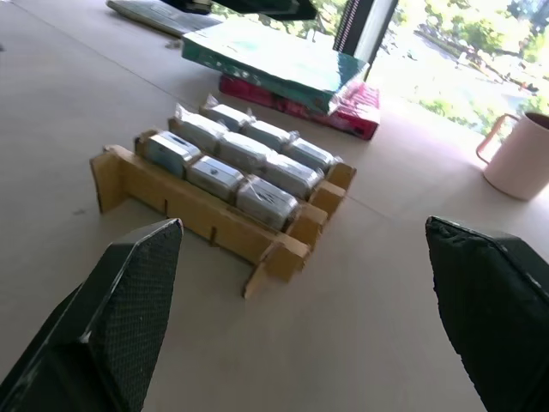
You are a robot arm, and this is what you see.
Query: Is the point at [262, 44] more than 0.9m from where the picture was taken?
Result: no
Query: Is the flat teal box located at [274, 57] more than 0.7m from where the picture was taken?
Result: no
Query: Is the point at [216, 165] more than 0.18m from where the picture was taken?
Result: yes
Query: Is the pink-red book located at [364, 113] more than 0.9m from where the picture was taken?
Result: no
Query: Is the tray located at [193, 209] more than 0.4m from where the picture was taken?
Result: no
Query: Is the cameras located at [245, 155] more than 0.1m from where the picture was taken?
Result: yes
